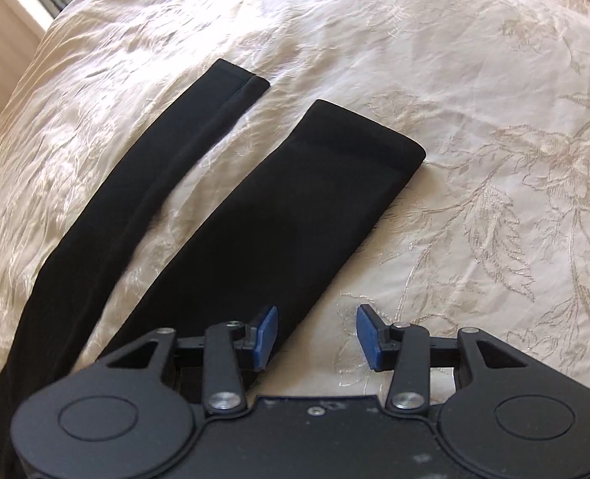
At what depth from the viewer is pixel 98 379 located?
0.185 ft

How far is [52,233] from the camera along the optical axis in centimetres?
23.8

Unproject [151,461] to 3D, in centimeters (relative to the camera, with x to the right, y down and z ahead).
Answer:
(-2.5, 3.7, 3.8)

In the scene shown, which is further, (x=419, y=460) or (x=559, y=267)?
(x=559, y=267)

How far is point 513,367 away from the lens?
0.062m

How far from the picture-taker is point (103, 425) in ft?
0.144

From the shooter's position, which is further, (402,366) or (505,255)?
(505,255)

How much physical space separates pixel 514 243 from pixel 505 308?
0.130 feet

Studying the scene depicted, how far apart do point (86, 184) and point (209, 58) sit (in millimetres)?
164

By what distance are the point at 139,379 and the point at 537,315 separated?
0.617 feet

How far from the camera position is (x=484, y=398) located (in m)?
0.050

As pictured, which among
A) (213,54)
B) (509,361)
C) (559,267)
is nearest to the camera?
(509,361)

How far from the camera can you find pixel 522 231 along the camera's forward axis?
0.495 feet

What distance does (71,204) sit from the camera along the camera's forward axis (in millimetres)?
240

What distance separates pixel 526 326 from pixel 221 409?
0.165 metres

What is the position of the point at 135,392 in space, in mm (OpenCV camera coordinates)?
(-35, 33, 55)

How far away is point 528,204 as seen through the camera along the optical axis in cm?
15.3

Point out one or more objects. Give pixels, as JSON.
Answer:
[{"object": "bedspread", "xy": [477, 169]}]
